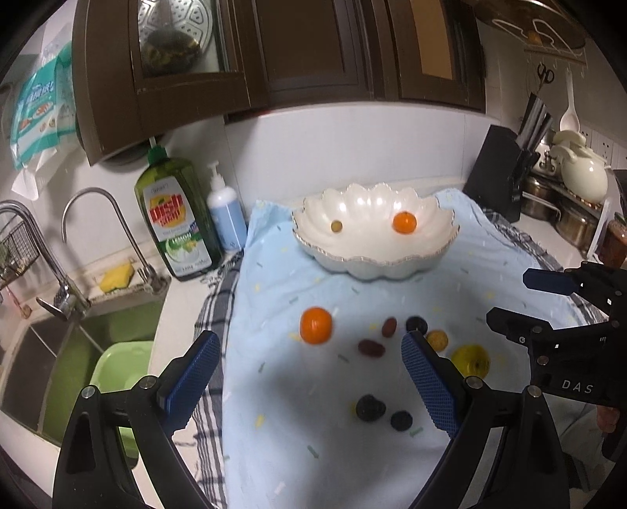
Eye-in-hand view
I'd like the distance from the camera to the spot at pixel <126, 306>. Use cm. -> 41.1 centimetres
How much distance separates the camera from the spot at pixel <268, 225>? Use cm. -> 49.0 centimetres
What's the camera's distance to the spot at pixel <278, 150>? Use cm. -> 43.5 centimetres
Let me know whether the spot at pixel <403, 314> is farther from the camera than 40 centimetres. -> No
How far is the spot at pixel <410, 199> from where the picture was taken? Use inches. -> 18.0 inches
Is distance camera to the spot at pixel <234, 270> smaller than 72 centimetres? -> Yes
